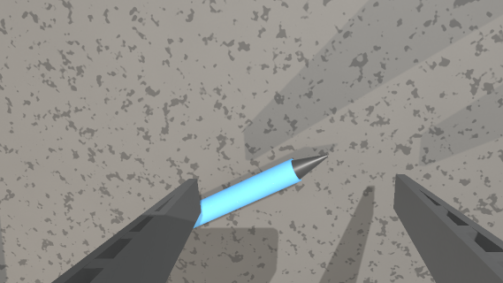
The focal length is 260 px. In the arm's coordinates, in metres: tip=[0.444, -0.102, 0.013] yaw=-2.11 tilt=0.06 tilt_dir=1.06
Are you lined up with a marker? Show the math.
Marker: at (256, 187)
Where the gripper would land: (297, 180)
Offset right in the picture ≈ -0.020 m
Offset up in the picture ≈ -0.004 m
Picture right, in the arm's axes = (cos(yaw), sin(yaw)) = (cos(-2.11), sin(-2.11)) = (-0.513, -0.858)
Picture up, in the arm's axes = (-sin(yaw), cos(yaw)) = (0.858, -0.513)
Move = offset right × picture right + offset up × picture up = -0.020 × (-0.513, -0.858) + (-0.004) × (0.858, -0.513) = (0.007, 0.019) m
Goal = tip + move = (0.444, -0.102) + (0.007, 0.019) = (0.451, -0.083) m
Distance to move = √(0.007² + 0.019²) = 0.02025 m
Lined up (within 0.02 m)? 0.02025 ≥ 0.02, so no
